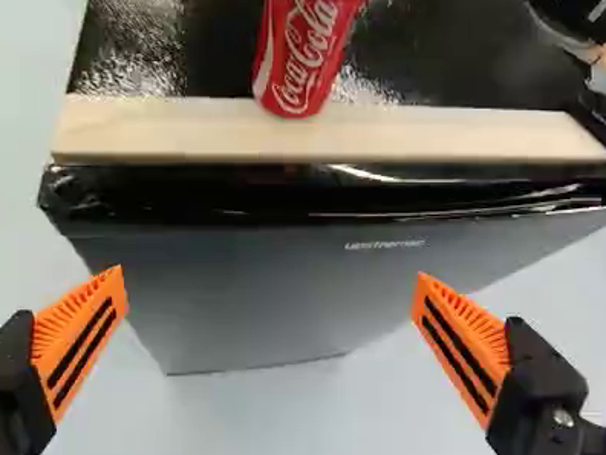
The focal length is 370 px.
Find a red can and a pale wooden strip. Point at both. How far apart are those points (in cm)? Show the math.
Red can: at (312, 25), depth ≈ 20.5 cm
Pale wooden strip: at (167, 126), depth ≈ 25.2 cm
Difference across the image ≈ 10.6 cm
Depth difference = 25.2 − 20.5 = 4.7 cm
Straight-line distance = √(difference across the image² + depth difference²) = √(10.6² + 4.7²) = 11.6 cm
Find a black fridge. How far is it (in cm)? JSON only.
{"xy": [276, 274], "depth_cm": 34.0}
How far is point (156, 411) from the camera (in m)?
0.797
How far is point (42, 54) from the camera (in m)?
1.323
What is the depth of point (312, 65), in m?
0.228
